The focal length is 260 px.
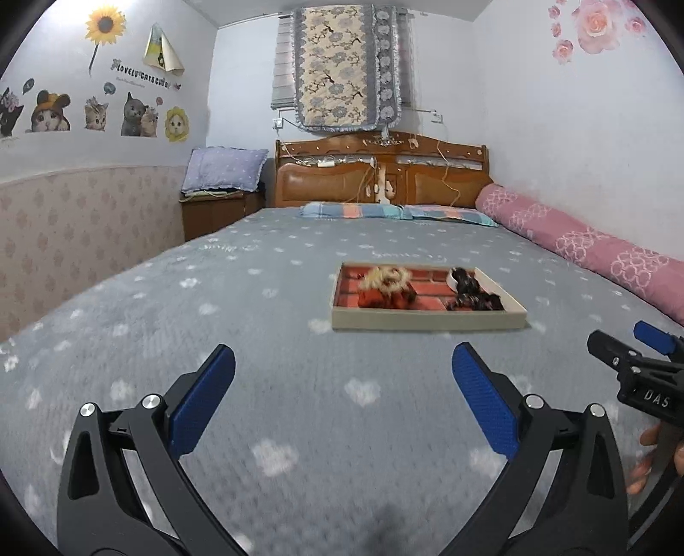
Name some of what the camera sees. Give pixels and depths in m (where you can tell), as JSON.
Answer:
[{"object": "shallow beige tray", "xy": [428, 320], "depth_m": 0.371}, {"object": "wooden headboard", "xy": [380, 175], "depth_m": 1.913}, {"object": "cream bead bracelet", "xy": [387, 276]}, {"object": "lilac pillow", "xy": [222, 171], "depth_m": 1.751}, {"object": "rolled pink quilt", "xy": [590, 246]}]

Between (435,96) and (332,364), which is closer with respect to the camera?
(332,364)

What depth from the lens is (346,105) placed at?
5.929ft

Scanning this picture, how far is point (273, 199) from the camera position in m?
2.029

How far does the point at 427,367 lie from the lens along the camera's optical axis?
30.2 cm

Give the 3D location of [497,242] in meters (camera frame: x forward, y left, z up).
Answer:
(1.055, -0.711, 0.136)

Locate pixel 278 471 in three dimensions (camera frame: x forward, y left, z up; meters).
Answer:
(0.165, 0.052, -0.161)

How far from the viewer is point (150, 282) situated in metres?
0.520

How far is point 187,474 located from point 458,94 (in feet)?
8.530

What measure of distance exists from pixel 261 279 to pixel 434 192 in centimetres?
169.2

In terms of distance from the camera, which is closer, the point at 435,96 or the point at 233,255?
the point at 233,255

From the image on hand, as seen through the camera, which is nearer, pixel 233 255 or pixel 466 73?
pixel 233 255

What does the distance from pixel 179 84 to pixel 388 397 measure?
7.947ft

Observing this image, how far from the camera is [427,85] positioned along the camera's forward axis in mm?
1751

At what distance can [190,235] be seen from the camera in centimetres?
186.3

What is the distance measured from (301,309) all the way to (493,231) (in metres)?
1.327

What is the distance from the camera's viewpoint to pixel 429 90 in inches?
69.49

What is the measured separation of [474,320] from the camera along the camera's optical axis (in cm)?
36.6
